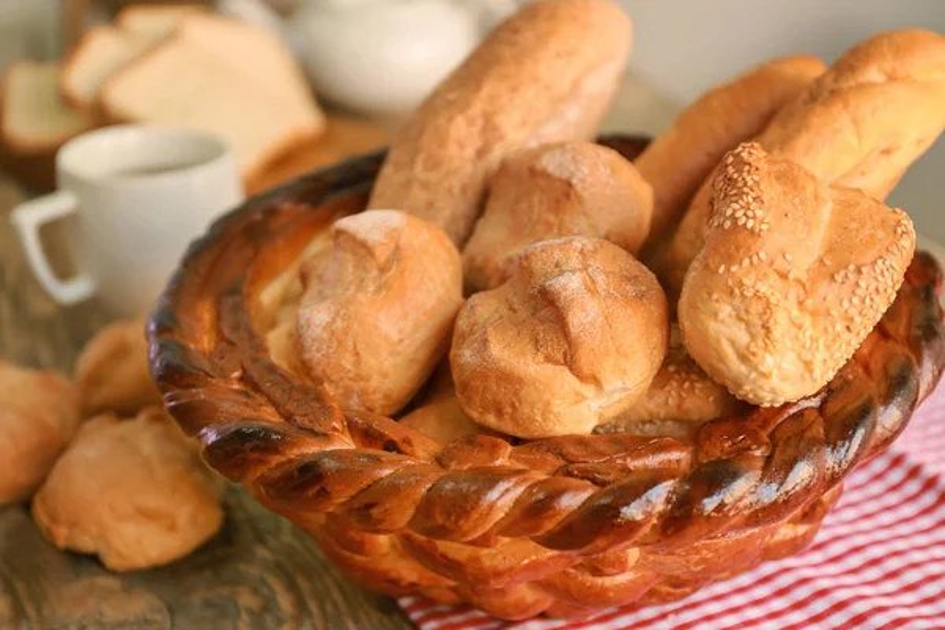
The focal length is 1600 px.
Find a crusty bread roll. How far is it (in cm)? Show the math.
Position in the image: (789, 276)
Edges: (736, 392), (830, 185)
Apparent span = √((830 - 736)² + (392 - 185)²) = 227 px
Actual span ≈ 7.3 cm
Depth = focal length × actual span / apparent span = 1600 × 7.3 / 227 = 51.5 cm
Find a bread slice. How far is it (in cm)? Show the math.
Position in the image: (207, 101)
Edges: (120, 71), (311, 137)
Apparent span = √((311 - 120)² + (137 - 71)²) = 202 px
Actual span ≈ 11.4 cm
Depth = focal length × actual span / apparent span = 1600 × 11.4 / 202 = 90.3 cm
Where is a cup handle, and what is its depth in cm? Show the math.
Position in the image: (37, 252)
Edges: (35, 199), (68, 303)
Apparent span = √((68 - 35)² + (303 - 199)²) = 109 px
Actual span ≈ 5.0 cm
Depth = focal length × actual span / apparent span = 1600 × 5.0 / 109 = 73.4 cm
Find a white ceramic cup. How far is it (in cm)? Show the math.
Position in the image: (129, 211)
Edges: (38, 277), (222, 140)
Apparent span = √((222 - 38)² + (277 - 140)²) = 229 px
Actual span ≈ 10.3 cm
Depth = focal length × actual span / apparent span = 1600 × 10.3 / 229 = 72.0 cm
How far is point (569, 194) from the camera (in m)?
0.572
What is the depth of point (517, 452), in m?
0.512
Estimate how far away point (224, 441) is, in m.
0.515
